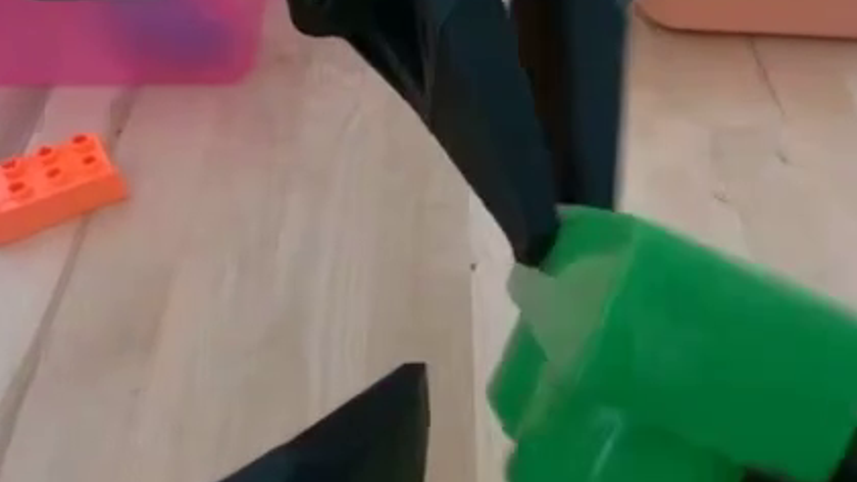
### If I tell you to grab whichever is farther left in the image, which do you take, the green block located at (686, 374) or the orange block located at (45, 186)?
the orange block

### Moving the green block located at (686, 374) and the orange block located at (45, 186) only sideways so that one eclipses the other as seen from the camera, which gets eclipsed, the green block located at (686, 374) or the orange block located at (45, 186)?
the orange block

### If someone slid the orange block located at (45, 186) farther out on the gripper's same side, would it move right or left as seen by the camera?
left

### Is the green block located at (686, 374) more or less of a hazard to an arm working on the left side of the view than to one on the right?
less

